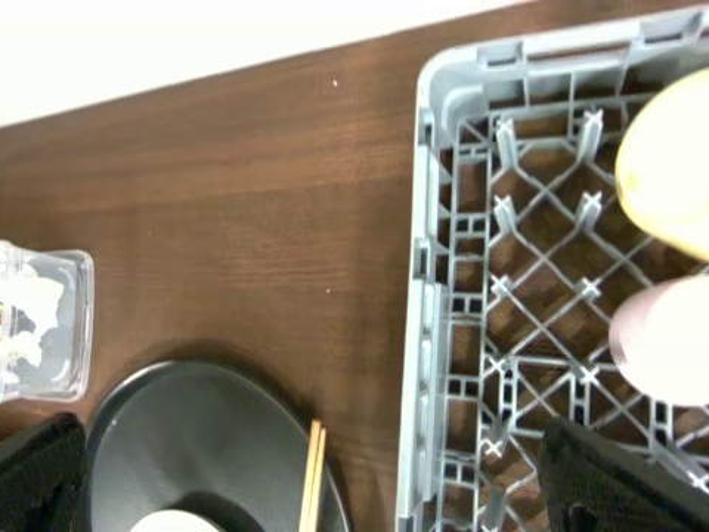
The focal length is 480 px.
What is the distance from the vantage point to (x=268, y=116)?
52.0 centimetres

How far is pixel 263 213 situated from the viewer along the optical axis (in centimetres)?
50.7

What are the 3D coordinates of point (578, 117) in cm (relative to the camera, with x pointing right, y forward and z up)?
(17.7, 39.8, 11.8)

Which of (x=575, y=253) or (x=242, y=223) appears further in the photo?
(x=242, y=223)

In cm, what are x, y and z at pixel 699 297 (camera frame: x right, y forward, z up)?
(17.1, 25.6, -1.6)

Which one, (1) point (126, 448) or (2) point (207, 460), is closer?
(2) point (207, 460)

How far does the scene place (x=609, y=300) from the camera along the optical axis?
0.38 metres

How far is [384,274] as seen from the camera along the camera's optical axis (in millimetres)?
452

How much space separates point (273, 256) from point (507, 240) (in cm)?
22.8

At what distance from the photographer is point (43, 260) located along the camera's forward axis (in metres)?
0.56

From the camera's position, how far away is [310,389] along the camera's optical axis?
0.46m

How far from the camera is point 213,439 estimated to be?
491mm

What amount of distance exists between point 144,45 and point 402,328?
0.40 m

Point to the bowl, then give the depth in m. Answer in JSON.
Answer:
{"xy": [706, 155], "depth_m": 0.293}

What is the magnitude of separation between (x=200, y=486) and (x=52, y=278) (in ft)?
1.07

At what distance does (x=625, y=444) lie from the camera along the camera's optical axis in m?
0.36

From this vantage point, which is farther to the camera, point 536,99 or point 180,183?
point 180,183

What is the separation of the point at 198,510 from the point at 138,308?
0.24 metres
